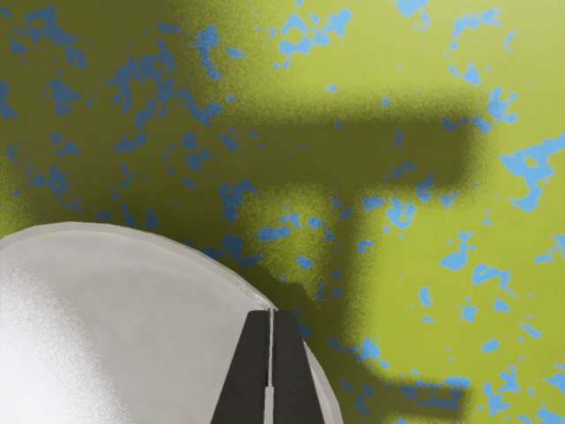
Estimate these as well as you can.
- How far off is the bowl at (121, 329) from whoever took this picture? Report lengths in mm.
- approximately 222 mm
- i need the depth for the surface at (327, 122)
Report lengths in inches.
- approximately 6.6 in
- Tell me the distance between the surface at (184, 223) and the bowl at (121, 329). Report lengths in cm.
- approximately 5.9 cm
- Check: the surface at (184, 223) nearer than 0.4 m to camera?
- yes
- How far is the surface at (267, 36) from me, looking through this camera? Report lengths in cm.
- approximately 16.2 cm
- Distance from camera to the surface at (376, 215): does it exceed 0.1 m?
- yes
